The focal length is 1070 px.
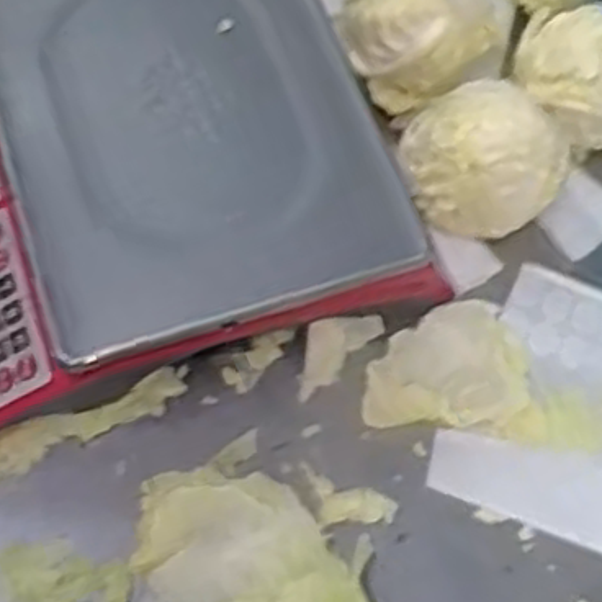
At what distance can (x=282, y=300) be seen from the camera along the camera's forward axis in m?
0.589

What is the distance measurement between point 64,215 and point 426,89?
0.271 metres

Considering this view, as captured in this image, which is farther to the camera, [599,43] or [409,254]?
[599,43]

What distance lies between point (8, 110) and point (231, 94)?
0.445 ft

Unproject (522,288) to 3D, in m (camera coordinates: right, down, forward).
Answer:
(0.144, -0.009, 0.711)

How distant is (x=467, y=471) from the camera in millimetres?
654

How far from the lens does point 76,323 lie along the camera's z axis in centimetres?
57.0

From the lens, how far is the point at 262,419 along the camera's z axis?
66.4cm

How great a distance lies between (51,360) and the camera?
0.587 meters

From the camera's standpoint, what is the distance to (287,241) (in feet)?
2.006

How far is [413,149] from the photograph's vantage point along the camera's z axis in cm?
68.1

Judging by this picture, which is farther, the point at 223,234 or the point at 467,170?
the point at 467,170

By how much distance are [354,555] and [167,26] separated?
33.2 centimetres

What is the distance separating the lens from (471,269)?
711 mm

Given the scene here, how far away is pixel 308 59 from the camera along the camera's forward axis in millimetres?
672

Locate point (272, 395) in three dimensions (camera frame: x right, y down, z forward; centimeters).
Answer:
(-1.8, 5.8, 67.1)

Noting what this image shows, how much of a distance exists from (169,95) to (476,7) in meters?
0.209

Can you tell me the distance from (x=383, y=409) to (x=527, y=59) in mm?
265

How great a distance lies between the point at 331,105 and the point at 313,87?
0.053 feet

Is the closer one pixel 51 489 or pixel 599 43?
pixel 51 489

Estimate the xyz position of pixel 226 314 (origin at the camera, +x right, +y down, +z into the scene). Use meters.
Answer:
(-0.041, 0.007, 0.583)
